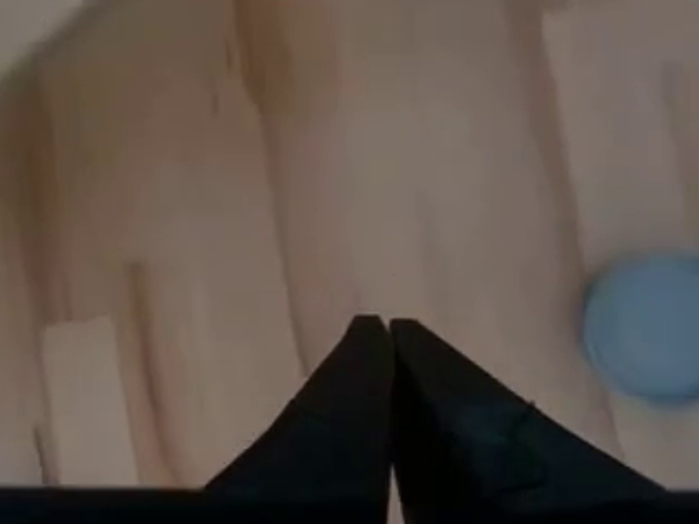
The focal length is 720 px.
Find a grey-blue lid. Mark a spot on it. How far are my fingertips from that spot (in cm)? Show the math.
Where the fingertips would meet: at (400, 359), depth ≈ 11.0 cm
Grey-blue lid: at (666, 308), depth ≈ 29.2 cm
Forward = object depth - fingertip depth = 29.2 - 11.0 = 18.2 cm
Right of the fingertips ≈ 12.6 cm
Down from the fingertips ≈ 1.1 cm
Straight-line distance = √(forward² + right² + down²) = √(18.2² + 12.6² + 1.1²) = 22.2 cm
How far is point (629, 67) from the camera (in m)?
0.322
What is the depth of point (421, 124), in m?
0.338
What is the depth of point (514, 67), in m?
0.331
